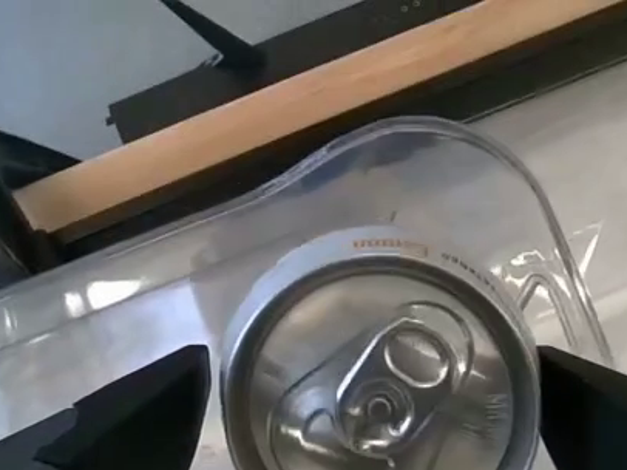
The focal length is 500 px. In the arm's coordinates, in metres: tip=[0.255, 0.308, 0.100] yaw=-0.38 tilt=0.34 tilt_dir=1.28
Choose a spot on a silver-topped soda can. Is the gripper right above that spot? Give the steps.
Silver-topped soda can: pixel (382, 393)
Going straight down, the gripper lands at: (375, 370)
Offset right in the image ≈ 0.000 m
Offset up in the image ≈ -0.001 m
Image right, in the arm's axes = (cos(yaw), sin(yaw)) = (cos(-0.38), sin(-0.38)) = (0.929, -0.371)
Image up, in the arm's axes = (-sin(yaw), cos(yaw)) = (0.371, 0.929)
Move = offset right · image right + offset up · image up = 0.000 · (0.929, -0.371) + (-0.001) · (0.371, 0.929) = (0.000, -0.001) m
Target = tip + move = (0.255, 0.308) + (0.000, -0.001) = (0.255, 0.307) m
Distance to move = √(0.000² + (-0.001)²) = 0.001 m
Lined up (within 0.02 m)? 0.001 < 0.02, so yes
